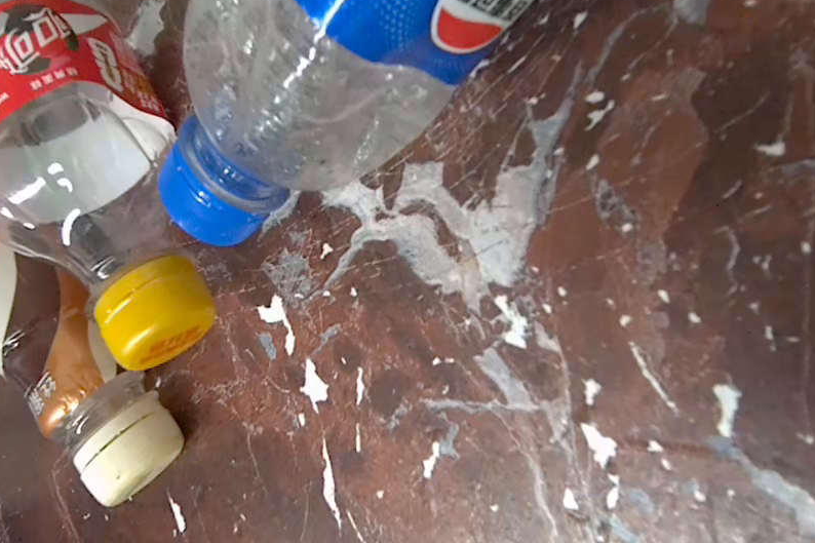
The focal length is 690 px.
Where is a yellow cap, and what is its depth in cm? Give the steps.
Location: (154, 309)
Endpoints: (103, 337), (205, 286)
Size in the image = √((205 - 103)² + (337 - 286)²) = 114 px
Physical size ≈ 2.9 cm
Depth = focal length × physical size / size in the image = 690 × 2.9 / 114 = 17.6 cm
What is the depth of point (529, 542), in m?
0.170
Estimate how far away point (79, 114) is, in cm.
18.5
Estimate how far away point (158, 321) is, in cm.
18.1
